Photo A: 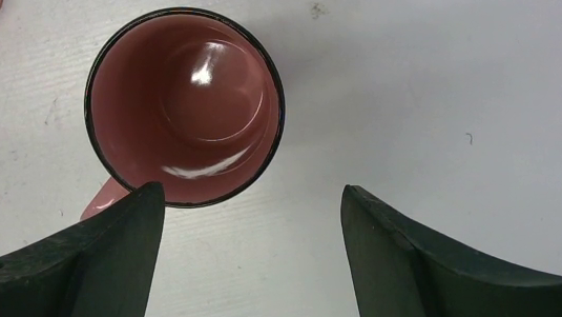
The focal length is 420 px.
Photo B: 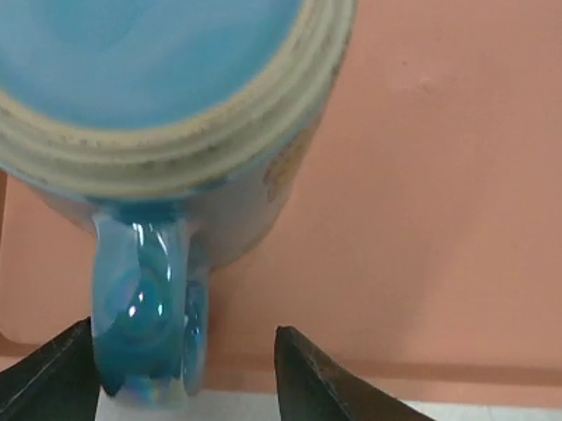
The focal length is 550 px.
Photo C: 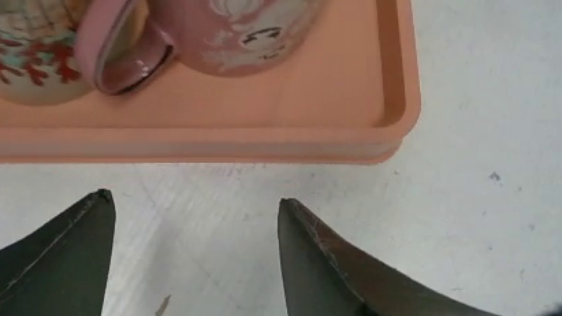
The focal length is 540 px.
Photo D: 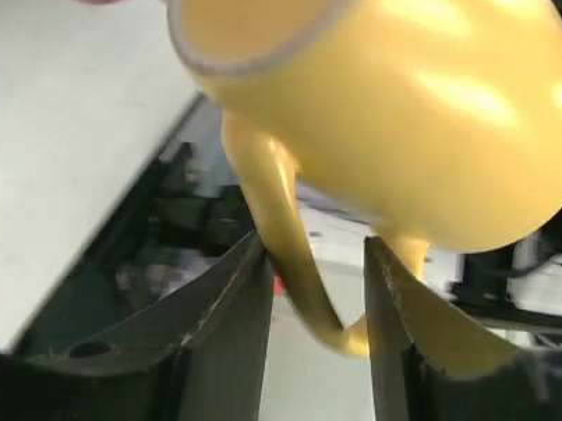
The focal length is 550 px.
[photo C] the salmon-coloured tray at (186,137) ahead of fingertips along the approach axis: 8.2 cm
